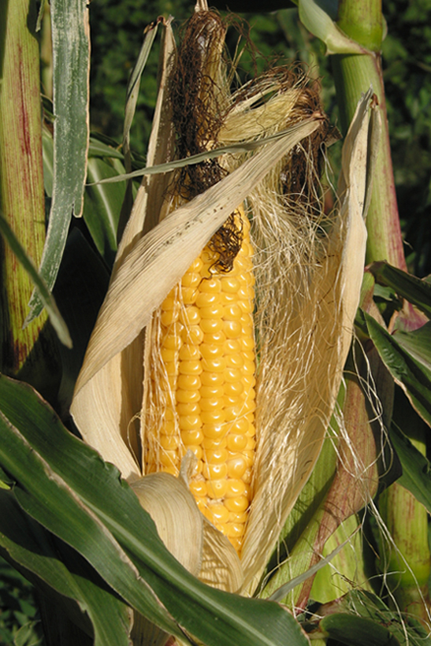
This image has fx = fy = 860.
1. What is the depth value of the papery husk seen at (300, 339)?
41.4 cm
2. For my lab report, what is the width of the corn cob?
4.8 cm
3. How much distance separates the camera from the corn cob?
38.3 cm
4. I'm curious how long the papery husk seen at (300, 339) is.
24.2 cm
